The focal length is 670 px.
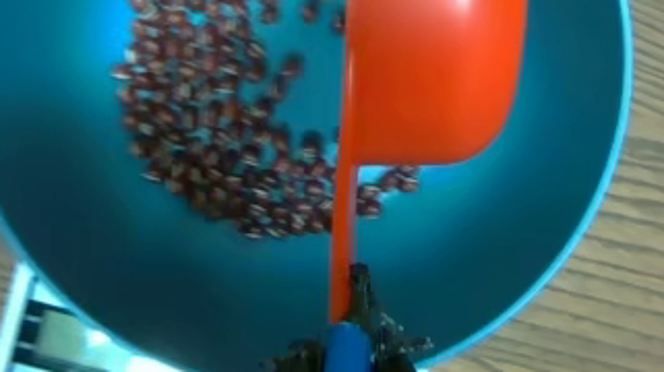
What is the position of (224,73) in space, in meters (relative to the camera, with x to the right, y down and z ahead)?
(-0.035, -0.037, 0.219)

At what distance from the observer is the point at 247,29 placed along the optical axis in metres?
0.22

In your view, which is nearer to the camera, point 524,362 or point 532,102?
point 532,102

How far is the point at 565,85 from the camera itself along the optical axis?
0.19 meters

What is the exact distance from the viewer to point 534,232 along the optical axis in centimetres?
18.4

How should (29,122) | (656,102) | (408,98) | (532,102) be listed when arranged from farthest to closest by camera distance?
1. (656,102)
2. (532,102)
3. (29,122)
4. (408,98)

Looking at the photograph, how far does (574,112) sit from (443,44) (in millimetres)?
100

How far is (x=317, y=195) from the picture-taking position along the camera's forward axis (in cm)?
22.6

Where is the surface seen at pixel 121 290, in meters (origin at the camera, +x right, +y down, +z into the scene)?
(-0.054, 0.027, 0.179)

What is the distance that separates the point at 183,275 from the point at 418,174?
83 millimetres

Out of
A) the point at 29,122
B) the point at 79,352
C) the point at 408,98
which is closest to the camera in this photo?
the point at 408,98

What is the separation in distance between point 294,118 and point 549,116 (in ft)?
0.27

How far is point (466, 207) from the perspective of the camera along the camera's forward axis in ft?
0.70

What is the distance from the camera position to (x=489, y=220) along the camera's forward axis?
203 millimetres

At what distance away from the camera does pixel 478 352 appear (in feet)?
0.92

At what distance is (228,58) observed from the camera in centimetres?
21.8

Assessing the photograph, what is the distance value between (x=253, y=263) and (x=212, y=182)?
0.03m

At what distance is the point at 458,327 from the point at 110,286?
0.297ft

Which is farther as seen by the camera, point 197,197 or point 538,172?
point 197,197

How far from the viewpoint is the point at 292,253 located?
0.733 feet

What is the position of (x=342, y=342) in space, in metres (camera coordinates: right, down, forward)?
(0.001, 0.019, 0.084)

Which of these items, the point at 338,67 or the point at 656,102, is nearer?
the point at 338,67
